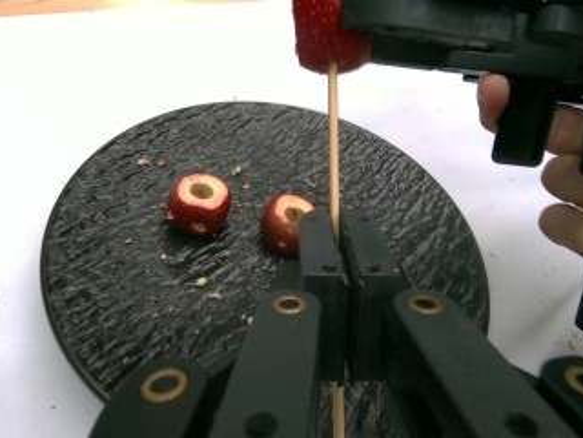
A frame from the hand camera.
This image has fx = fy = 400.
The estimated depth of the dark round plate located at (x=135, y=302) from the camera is 162 mm.
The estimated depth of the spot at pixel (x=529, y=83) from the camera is 138 mm.
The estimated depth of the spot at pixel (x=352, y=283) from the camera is 75 mm.
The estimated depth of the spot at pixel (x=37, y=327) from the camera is 163 mm.
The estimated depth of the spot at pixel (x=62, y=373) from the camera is 153 mm.
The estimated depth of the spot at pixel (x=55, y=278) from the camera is 155 mm.
